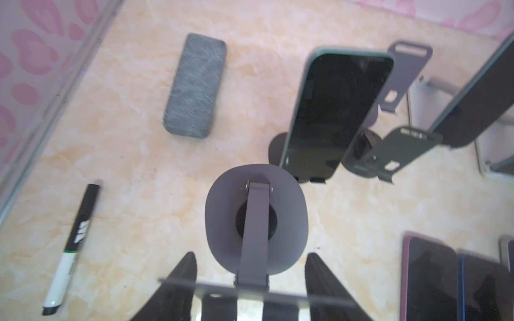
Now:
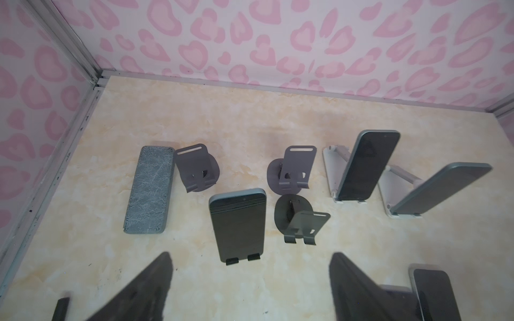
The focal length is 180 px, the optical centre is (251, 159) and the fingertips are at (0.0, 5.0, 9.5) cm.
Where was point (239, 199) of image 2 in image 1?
[356, 63]
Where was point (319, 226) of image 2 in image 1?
[409, 159]
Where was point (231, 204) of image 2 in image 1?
[344, 74]
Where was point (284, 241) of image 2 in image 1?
[354, 173]
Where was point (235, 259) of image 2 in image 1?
[295, 177]
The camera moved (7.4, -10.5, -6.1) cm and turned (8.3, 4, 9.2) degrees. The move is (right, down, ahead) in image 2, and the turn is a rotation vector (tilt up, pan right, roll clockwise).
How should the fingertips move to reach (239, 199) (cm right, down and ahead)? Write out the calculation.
In image 1: (356, 63)
Lens distortion: small
With the camera's turn undone = (356, 63) rotated by (-8.3, -4, -9.2) degrees = (321, 84)
Shift in y = 84 - 199 = -115 px
Pixels from centre = 84 - 159 = -75 px
Depth = (focal length · move down - pixels from centre · move ahead) / shift = (180 · (-10.5) - (-75) · (-6.1)) / (-115) = (-1890 - 457.5) / (-115) = -2347.5 / (-115) = 20.4 cm
Right of the camera ≈ -1.3 cm
Down from the camera ≈ 4.2 cm
Offset = (right, down, depth) - fingertips = (-1.3, 4.2, 20.4) - (0.0, 5.0, 9.5) = (-1.3, -0.8, 10.9) cm
Would closing now pinch that exact spot? no
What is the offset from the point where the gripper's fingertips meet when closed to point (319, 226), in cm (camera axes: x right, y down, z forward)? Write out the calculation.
In image 1: (409, 159)
Lens distortion: small
With the camera's turn undone = (409, 159) rotated by (-8.3, -4, -9.2) degrees = (388, 161)
Shift in x = 388 - 319 = 69 px
Pixels from centre = 388 - 251 = 137 px
Depth = (focal length · move right - pixels from centre · move ahead) / shift = (180 · 7.4 - 137 · (-6.1)) / 69 = (1332 - (-835.7)) / 69 = 2167.7 / 69 = 31.4 cm
Right of the camera ≈ 12.0 cm
Down from the camera ≈ 10.9 cm
Offset = (right, down, depth) - fingertips = (12.0, 10.9, 31.4) - (0.0, 5.0, 9.5) = (12.0, 5.9, 21.9) cm
Would closing now pinch that exact spot? no
